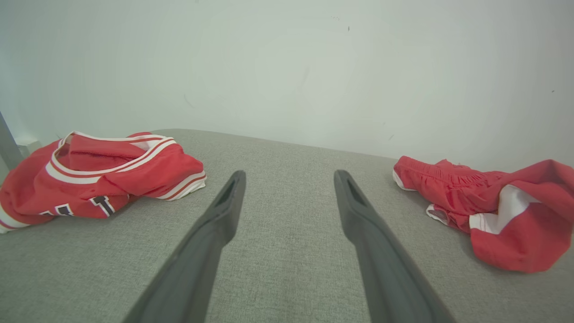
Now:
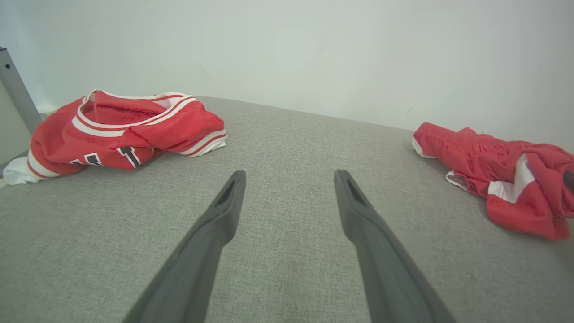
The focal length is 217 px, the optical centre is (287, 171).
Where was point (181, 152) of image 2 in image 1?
[158, 197]
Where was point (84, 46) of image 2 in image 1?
[69, 79]
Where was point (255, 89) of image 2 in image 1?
[240, 119]
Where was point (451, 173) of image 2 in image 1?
[431, 207]
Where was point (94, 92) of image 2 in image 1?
[71, 134]
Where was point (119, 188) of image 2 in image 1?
[90, 239]
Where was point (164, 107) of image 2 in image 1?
[142, 150]
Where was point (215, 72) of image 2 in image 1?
[200, 103]
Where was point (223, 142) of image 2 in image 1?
[203, 183]
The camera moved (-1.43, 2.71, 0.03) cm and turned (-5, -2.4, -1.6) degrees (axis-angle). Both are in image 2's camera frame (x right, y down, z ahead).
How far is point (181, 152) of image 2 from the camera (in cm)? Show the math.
Same point in image 1: (158, 197)
Lens distortion: small
With the camera's turn undone = (158, 197) rotated by (5, 2.4, 1.6) degrees = (170, 174)
Disparity in y = 174 - 152 = 22 px
Pixels from centre = 174 - 171 = 3 px
Depth = (focal length * move down - pixels from centre * move ahead) / disparity = (217 * 2.71 - 3 * 0.03) / 22 = (588.07 - 0.09) / 22 = 587.98 / 22 = 26.7 cm
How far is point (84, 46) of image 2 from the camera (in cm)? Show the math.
Same point in image 1: (69, 79)
Lens distortion: too large to triangulate
Estimated depth ~ 61.6 cm
